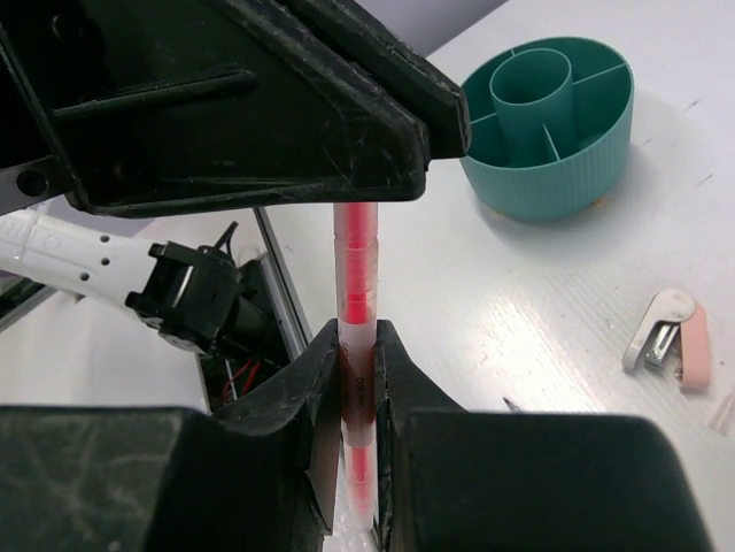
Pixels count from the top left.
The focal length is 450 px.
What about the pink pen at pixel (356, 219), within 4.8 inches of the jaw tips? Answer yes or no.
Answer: yes
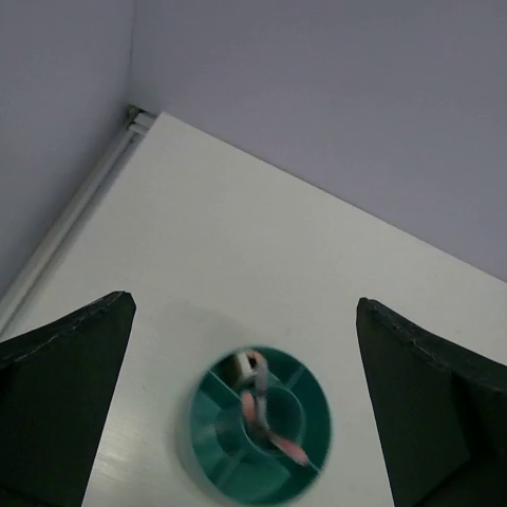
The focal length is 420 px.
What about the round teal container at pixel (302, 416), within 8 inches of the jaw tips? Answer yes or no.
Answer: no
